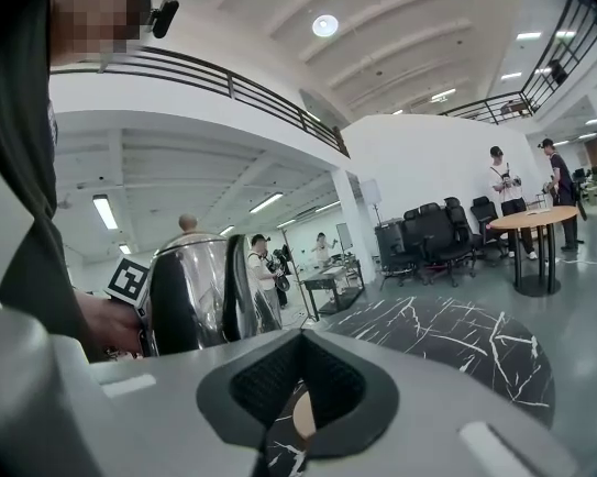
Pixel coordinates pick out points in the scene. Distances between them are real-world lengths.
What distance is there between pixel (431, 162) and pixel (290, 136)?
approx 9.5 feet
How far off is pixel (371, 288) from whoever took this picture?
Approximately 8.7 feet.
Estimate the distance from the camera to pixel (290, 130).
7.1 feet from the camera.
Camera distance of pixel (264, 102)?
The depth is 7.1 feet.
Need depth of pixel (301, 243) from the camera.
Depth: 21.1 feet.
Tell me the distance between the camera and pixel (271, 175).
About 10.7 feet.
